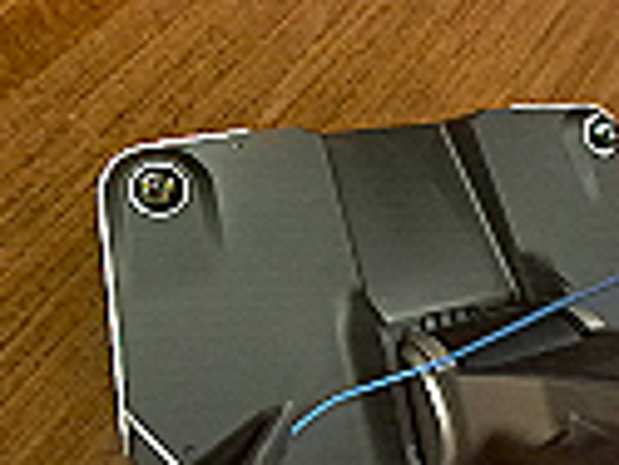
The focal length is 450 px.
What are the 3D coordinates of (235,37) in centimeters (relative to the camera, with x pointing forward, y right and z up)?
(80.6, -12.9, 34.5)

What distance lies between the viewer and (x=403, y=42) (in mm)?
877

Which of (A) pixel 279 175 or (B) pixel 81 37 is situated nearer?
(A) pixel 279 175

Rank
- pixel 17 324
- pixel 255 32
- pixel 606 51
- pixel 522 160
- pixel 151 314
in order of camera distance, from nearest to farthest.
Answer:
1. pixel 151 314
2. pixel 522 160
3. pixel 17 324
4. pixel 255 32
5. pixel 606 51

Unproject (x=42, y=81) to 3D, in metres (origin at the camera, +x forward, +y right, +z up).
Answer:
(0.733, -0.409, 0.233)

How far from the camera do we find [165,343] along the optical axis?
41.0 cm

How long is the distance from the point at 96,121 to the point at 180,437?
0.536m

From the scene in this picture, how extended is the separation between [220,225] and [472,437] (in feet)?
0.941

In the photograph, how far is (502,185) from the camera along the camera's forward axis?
513 mm

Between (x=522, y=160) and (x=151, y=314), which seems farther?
(x=522, y=160)

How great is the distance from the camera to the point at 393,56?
0.865 m

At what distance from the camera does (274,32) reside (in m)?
0.823

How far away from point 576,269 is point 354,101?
49.2cm

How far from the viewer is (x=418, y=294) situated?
0.470 m

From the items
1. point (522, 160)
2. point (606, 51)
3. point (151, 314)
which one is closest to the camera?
point (151, 314)

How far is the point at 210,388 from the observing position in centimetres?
40.3

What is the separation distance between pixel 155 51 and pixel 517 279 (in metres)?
0.667

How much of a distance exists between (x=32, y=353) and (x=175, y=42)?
1.738ft

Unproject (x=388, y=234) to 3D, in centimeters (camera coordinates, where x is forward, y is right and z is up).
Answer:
(48.9, 8.8, -0.3)

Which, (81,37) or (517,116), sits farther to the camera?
(81,37)

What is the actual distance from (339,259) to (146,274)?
0.588ft

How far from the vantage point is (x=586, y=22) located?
1001mm

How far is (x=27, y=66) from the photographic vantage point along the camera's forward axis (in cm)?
73.4
